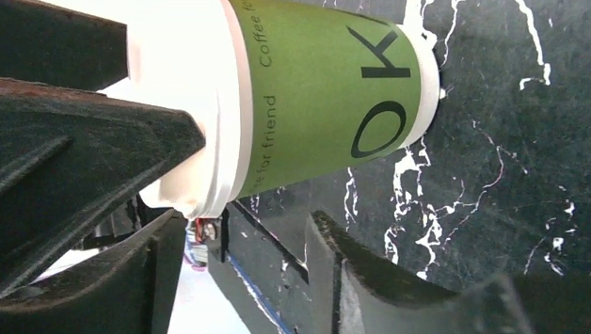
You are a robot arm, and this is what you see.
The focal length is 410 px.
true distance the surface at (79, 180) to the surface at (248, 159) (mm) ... 49
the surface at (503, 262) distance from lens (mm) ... 170
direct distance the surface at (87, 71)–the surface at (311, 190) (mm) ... 160
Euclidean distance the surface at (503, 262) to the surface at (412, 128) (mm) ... 65
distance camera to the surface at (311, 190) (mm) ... 283
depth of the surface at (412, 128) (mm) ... 182
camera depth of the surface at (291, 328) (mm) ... 343
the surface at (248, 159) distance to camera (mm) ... 126
